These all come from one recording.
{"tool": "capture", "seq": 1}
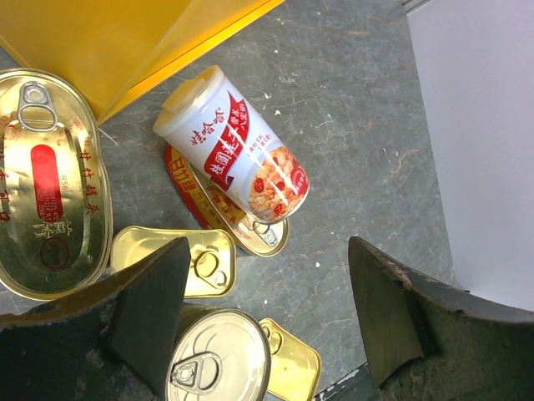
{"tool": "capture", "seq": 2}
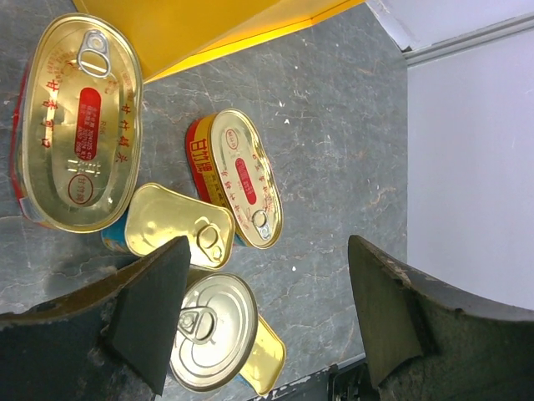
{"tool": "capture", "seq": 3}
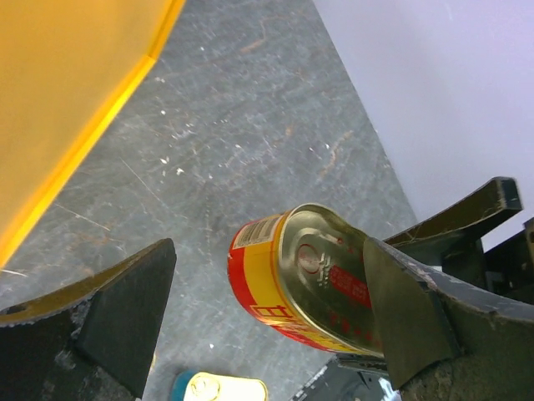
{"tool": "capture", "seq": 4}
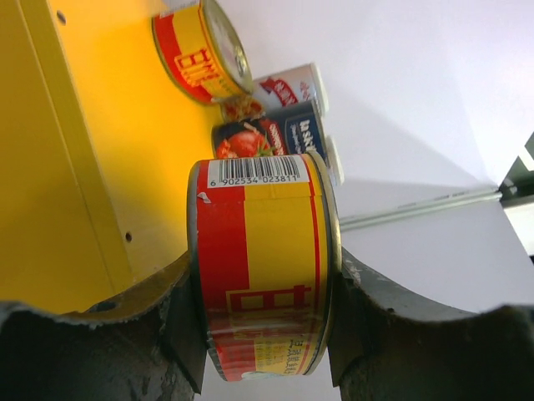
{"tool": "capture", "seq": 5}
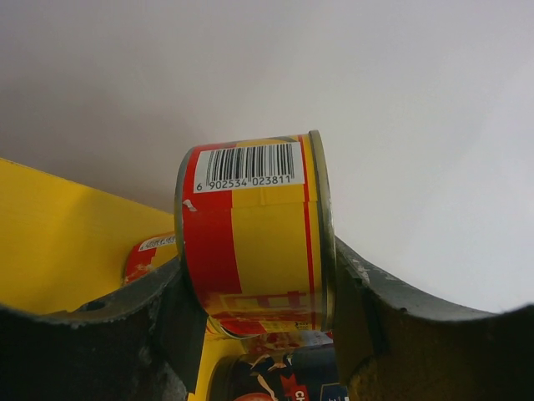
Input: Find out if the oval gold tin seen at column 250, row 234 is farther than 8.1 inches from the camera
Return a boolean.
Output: False
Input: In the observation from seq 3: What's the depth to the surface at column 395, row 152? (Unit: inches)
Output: 30.4
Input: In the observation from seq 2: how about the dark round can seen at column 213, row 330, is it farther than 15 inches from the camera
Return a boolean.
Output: False
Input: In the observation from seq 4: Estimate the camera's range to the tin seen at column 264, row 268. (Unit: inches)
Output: 3.9
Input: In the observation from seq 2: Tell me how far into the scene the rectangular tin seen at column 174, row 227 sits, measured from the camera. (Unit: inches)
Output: 10.1
